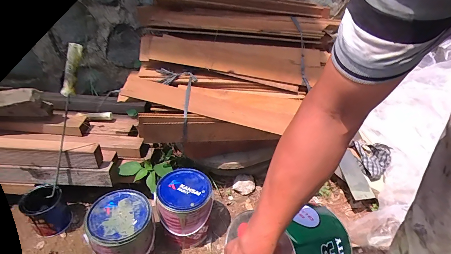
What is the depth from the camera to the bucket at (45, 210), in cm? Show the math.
Edge pixels: (33, 188), (64, 232)
Real span across the view ≈ 17.0 cm
Span in pixels = √((64 − 33)² + (232 − 188)²) = 54 px
Focal length ≈ 270 px
Depth = focal length × real span / span in pixels = 270 × 17.0 / 54 = 85.0 cm
